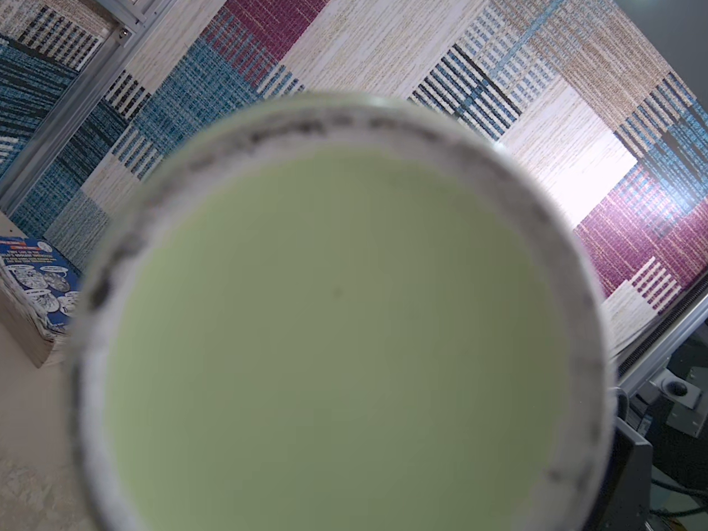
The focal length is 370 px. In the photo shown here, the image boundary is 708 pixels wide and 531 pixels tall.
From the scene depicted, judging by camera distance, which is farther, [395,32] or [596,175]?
[596,175]

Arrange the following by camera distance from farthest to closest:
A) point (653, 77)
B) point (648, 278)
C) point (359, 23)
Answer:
point (648, 278)
point (653, 77)
point (359, 23)

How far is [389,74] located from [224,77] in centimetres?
28.4

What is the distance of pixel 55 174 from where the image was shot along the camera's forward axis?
628 millimetres

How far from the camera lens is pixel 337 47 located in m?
0.61

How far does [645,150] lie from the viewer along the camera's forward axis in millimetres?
665

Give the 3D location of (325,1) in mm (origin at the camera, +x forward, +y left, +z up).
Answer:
(595, 49, 417)

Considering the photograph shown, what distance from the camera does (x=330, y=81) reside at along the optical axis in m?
0.62

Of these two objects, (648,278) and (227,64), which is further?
(648,278)

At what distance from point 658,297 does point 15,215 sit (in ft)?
3.86

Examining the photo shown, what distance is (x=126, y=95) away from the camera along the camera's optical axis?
610 millimetres

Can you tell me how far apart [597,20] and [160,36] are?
28.97 inches

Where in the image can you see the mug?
(336, 361)

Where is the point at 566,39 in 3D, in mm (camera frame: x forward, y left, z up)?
(619, -350, 353)

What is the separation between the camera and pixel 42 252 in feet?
1.81

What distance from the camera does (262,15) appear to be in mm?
597

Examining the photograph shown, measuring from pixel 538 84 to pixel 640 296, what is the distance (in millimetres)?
402

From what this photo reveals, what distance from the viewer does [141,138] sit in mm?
624
